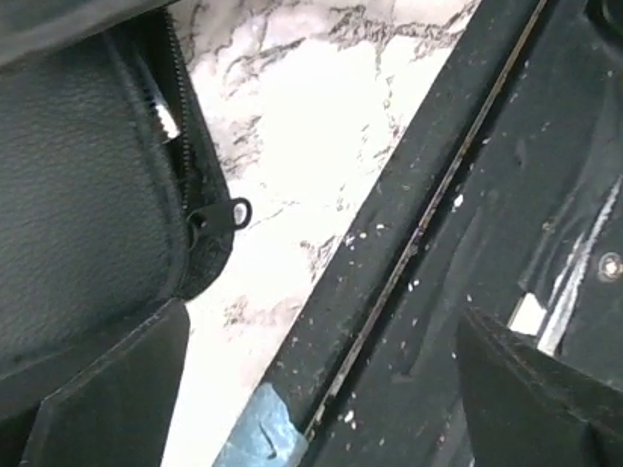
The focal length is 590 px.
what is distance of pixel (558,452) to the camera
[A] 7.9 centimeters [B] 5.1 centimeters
A

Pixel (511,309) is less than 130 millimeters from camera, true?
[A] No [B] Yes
A

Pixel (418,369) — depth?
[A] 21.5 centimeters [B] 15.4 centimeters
A

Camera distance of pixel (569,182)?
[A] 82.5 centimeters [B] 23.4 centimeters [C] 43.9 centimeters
B

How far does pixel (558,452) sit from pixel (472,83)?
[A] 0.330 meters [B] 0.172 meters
B

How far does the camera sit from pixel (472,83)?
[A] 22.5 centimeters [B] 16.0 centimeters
A

